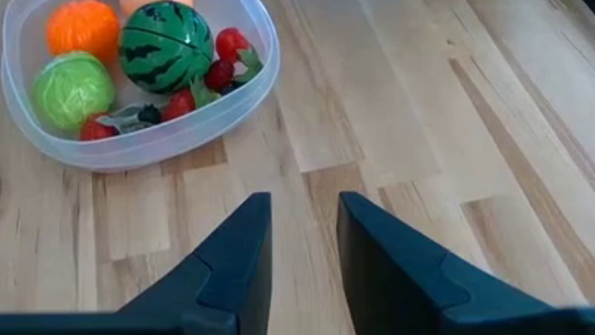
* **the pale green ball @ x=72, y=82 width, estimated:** 0.049 m
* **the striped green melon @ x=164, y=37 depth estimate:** 0.292 m
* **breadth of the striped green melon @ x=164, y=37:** 0.056 m
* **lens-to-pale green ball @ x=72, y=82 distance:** 0.296 m
